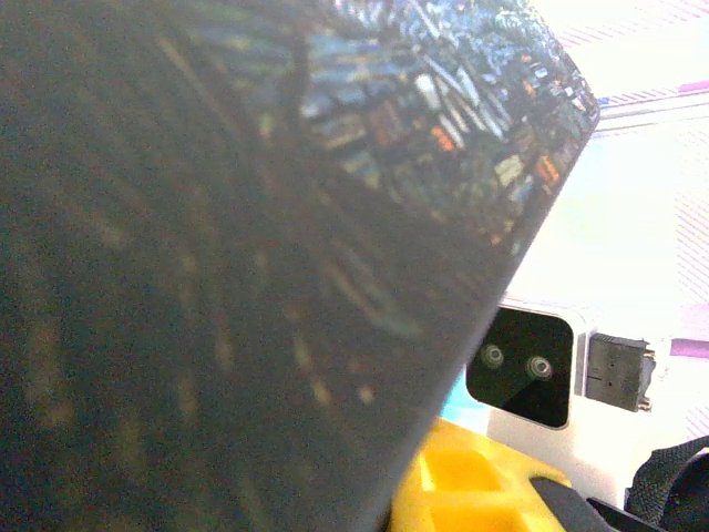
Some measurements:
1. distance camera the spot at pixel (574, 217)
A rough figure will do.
about 0.71 m
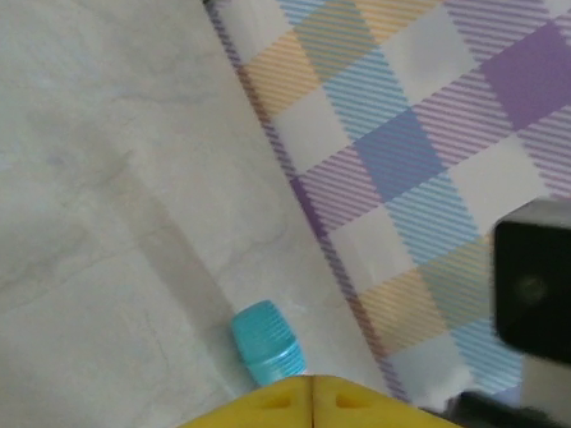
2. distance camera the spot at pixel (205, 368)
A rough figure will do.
about 0.37 m
